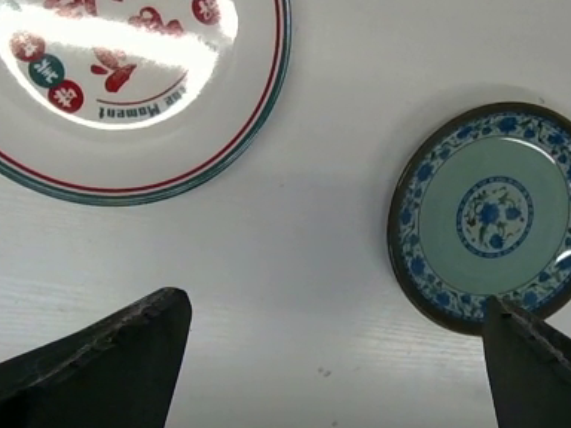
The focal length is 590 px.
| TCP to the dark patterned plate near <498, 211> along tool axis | 172 mm |
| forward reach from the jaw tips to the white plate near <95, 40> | 177 mm |
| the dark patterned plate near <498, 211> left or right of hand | Right |
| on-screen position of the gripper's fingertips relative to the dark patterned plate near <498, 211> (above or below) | Below |
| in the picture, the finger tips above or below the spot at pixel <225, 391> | Above |
